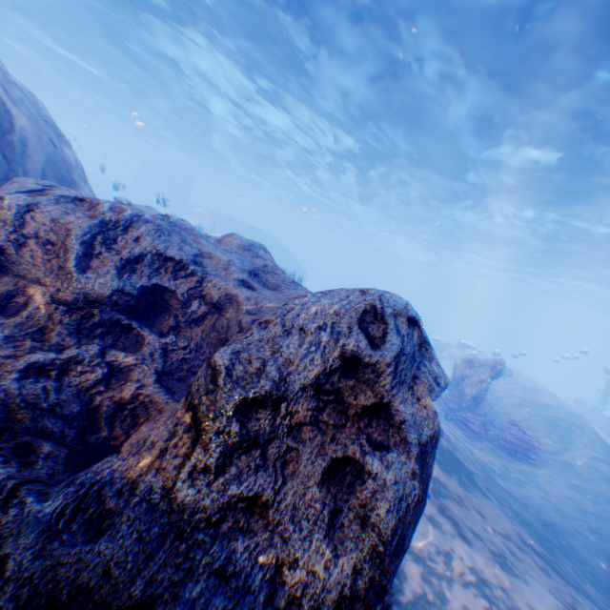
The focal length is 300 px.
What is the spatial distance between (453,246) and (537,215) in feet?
54.7

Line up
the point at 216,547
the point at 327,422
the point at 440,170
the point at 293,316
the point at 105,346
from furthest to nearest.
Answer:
the point at 440,170 → the point at 105,346 → the point at 293,316 → the point at 327,422 → the point at 216,547

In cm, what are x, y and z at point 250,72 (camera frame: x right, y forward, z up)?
(-302, 1683, 1281)

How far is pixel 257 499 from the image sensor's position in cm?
159

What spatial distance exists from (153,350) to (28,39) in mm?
35249

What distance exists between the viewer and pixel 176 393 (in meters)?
2.64

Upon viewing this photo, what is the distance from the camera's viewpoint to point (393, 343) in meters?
2.09

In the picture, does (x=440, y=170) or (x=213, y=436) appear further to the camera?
(x=440, y=170)

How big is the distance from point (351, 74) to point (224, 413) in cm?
1680

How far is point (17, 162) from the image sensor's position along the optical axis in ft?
16.4

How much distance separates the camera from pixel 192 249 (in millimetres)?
3471

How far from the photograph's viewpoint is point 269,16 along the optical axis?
1240cm

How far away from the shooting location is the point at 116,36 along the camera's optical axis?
18219 mm

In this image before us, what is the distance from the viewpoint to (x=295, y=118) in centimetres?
2009

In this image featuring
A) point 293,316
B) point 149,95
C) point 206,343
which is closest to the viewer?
point 293,316

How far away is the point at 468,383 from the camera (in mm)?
12656

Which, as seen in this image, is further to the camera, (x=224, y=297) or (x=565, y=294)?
(x=565, y=294)

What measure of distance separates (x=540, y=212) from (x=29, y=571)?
87.2ft

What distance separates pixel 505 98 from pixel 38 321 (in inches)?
640

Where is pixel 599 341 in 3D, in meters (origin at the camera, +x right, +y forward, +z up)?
(74.90, 77.44, -9.32)

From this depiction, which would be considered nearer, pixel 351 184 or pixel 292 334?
pixel 292 334

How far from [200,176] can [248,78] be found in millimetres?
41320

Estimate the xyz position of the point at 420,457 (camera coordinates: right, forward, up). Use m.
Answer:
(0.74, 1.95, -0.98)
